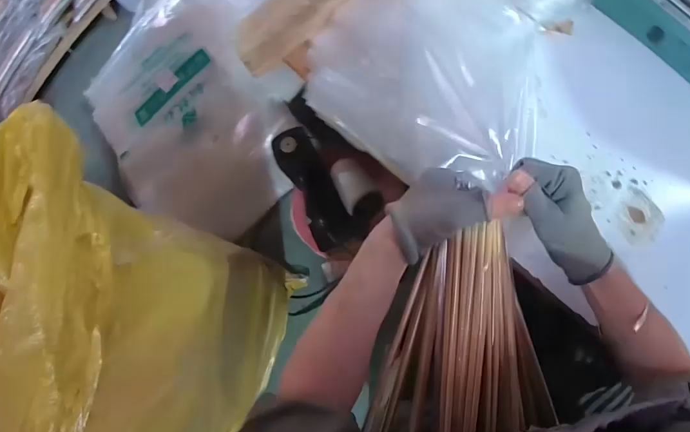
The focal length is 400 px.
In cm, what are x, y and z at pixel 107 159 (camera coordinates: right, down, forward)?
(-69.1, -13.0, 97.3)

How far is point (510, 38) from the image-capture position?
1.293 feet

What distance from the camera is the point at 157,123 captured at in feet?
2.940

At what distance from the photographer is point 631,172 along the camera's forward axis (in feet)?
1.307

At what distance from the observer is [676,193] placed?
38.5cm

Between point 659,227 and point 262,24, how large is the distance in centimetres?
55.0

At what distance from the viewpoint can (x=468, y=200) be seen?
29.7 centimetres

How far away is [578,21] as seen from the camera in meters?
0.438

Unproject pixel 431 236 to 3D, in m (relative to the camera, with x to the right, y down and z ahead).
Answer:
(0.068, 0.017, 0.310)

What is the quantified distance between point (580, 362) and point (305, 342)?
0.341 metres

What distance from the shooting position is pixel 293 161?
2.230 ft

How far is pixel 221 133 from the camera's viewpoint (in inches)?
34.91

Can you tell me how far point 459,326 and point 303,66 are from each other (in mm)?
360

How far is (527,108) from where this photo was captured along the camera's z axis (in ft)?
1.252

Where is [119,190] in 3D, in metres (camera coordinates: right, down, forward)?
(-0.629, -0.046, 0.960)
